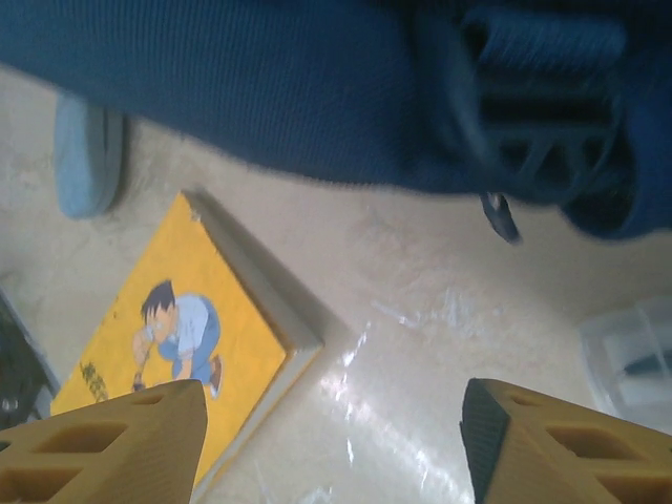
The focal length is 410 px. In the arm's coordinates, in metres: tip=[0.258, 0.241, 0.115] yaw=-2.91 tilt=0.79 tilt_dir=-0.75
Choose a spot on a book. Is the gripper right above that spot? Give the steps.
Book: pixel (196, 314)
Spot straight below the gripper: (454, 366)
Gap right in the picture ≈ -0.143 m
Gap up in the picture ≈ 0.025 m
Picture right, in the arm's axes = (cos(yaw), sin(yaw)) = (cos(-2.91), sin(-2.91)) = (-0.973, -0.230)
Picture up, in the arm's axes = (-sin(yaw), cos(yaw)) = (0.230, -0.973)
Move = gap right × picture right + gap up × picture up = -0.143 × (-0.973, -0.230) + 0.025 × (0.230, -0.973) = (0.145, 0.009) m
New position = tip + move = (0.258, 0.241) + (0.145, 0.009) = (0.403, 0.250) m
Length of the move = √(0.145² + 0.009²) = 0.145 m
Lined up (within 0.02 m)? 0.145 ≥ 0.02, so no
